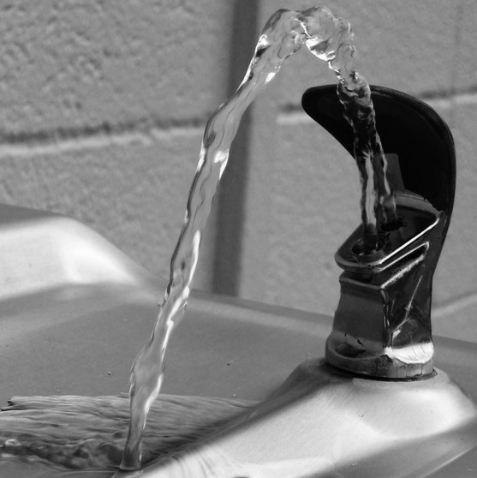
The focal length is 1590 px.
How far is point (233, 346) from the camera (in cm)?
57.4
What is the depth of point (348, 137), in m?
0.52
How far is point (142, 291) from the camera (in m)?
0.62
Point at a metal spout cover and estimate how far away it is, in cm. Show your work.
Position in the image: (405, 250)
Edges: (384, 376), (400, 93)
Apparent size = sqrt((400 - 384)^2 + (376 - 93)^2) = 283 px
Actual size: about 9.0 cm
Depth = focal length * actual size / apparent size = 1590 * 9.0 / 283 = 50.6 cm
